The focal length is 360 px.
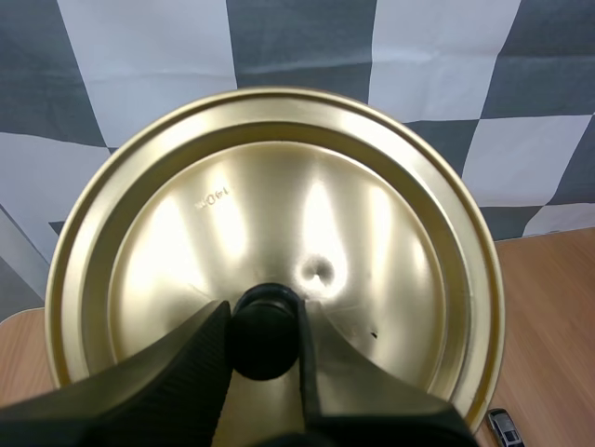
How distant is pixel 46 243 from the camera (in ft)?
1.824

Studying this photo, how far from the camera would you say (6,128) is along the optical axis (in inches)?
15.84

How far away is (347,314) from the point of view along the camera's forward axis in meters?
0.149

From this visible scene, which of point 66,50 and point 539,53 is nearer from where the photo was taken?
point 66,50

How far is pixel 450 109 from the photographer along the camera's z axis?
463 mm

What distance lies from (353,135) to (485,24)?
0.357 meters

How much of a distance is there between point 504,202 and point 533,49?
23.5 centimetres

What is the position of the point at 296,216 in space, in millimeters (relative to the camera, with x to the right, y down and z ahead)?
(-3, -3, 153)

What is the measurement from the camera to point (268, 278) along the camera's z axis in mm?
150

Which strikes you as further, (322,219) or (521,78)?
(521,78)

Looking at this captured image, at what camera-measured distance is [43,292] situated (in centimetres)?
59.0

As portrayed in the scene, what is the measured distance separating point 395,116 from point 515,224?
31.8cm

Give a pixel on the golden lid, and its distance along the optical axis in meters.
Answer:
(278, 214), 0.153 meters

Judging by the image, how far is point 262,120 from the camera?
0.150 metres

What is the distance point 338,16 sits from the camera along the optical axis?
37.5cm

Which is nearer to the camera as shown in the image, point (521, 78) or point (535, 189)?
point (521, 78)

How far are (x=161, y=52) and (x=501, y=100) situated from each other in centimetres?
40.9

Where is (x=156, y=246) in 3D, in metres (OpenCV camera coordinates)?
(-0.063, 0.010, 0.154)
